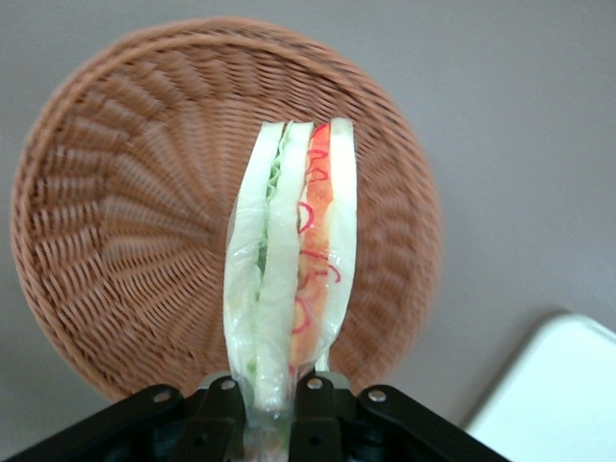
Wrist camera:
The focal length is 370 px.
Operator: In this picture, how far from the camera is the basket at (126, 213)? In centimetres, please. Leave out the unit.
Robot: 29.4
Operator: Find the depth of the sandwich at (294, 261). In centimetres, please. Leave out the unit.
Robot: 13.3
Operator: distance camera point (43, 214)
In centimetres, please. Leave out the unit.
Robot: 26.0
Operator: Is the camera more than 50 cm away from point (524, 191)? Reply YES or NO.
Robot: NO
